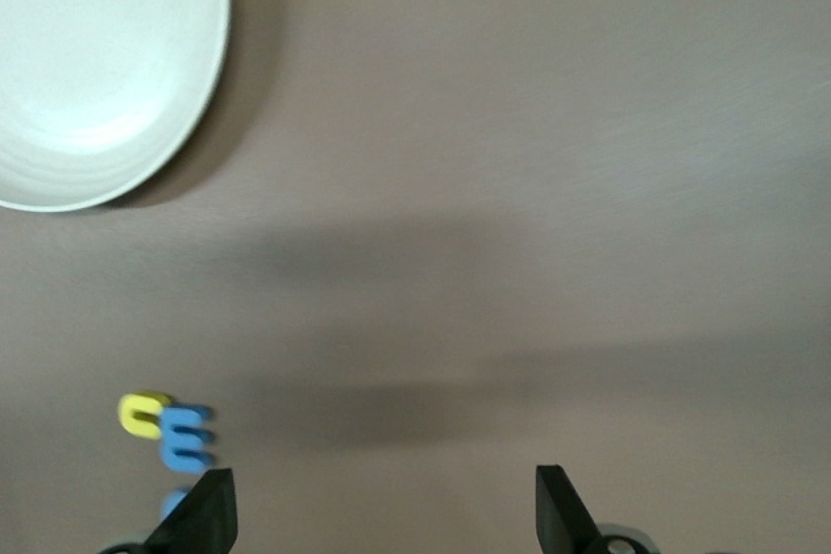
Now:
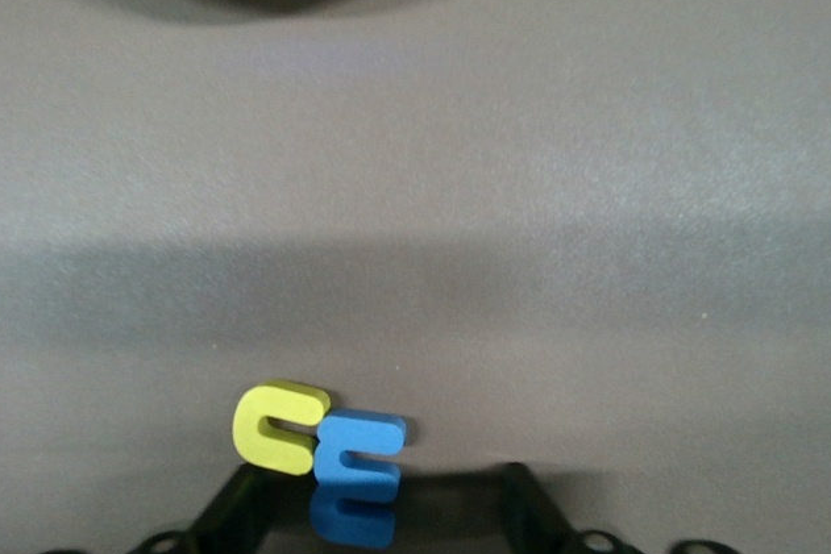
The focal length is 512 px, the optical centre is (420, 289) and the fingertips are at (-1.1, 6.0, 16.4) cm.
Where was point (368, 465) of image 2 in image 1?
[188, 432]
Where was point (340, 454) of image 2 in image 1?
[172, 427]
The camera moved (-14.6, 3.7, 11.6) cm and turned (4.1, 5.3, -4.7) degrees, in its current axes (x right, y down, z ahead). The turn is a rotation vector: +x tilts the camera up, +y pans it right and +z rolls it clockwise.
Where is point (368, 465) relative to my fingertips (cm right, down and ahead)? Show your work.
Match in image 1: (188, 432)
Lens distortion: small
Without the rotation = (188, 432) rotated by (-4.1, -5.3, 4.7) degrees = (109, 457)
Disparity in x = 109 - 368 = -259 px
Pixels from centre = 109 - 420 = -311 px
Depth = (focal length × move right - pixels from centre × move ahead) / disparity = (512 × (-14.6) - (-311) × 11.6) / (-259) = (-7475.2 - (-3607.6)) / (-259) = -3867.6 / (-259) = 14.9 cm
Right of the camera = (x - centre x) × depth / focal length = (368 - 420) × 14.9 / 512 = -1.5 cm
Down from the camera = (y - centre y) × depth / focal length = (465 - 289) × 14.9 / 512 = 5.1 cm
Offset = (right, down, depth) - fingertips = (-1.5, 5.1, 14.9) - (-1.1, 6.0, 16.4) = (-0.4, -0.9, -1.5) cm
If I closed now, would that point be between the fingertips? yes
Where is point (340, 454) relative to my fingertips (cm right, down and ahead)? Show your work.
Match in image 1: (172, 427)
Lens distortion: small
Without the rotation = (172, 427) rotated by (-4.1, -5.3, 4.7) degrees = (91, 451)
Disparity in x = 91 - 340 = -249 px
Pixels from centre = 91 - 420 = -329 px
Depth = (focal length × move right - pixels from centre × move ahead) / disparity = (512 × (-14.6) - (-329) × 11.6) / (-249) = (-7475.2 - (-3816.4)) / (-249) = -3658.8 / (-249) = 14.7 cm
Right of the camera = (x - centre x) × depth / focal length = (340 - 420) × 14.7 / 512 = -2.3 cm
Down from the camera = (y - centre y) × depth / focal length = (454 - 289) × 14.7 / 512 = 4.7 cm
Offset = (right, down, depth) - fingertips = (-2.3, 4.7, 14.7) - (-1.1, 6.0, 16.4) = (-1.2, -1.3, -1.7) cm
If I closed now, would that point be between the fingertips? maybe
